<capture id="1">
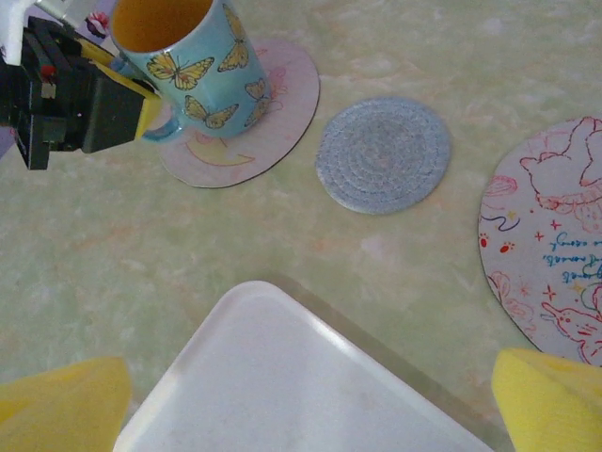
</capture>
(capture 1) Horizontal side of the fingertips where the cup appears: left
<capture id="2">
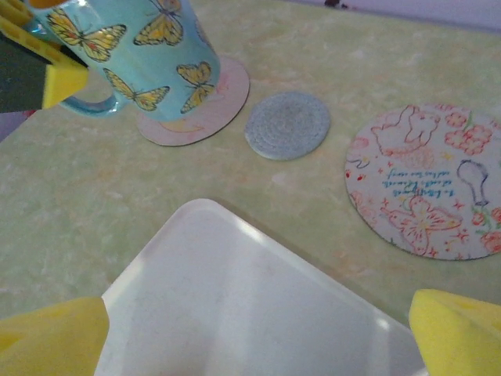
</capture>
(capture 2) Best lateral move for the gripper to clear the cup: right.
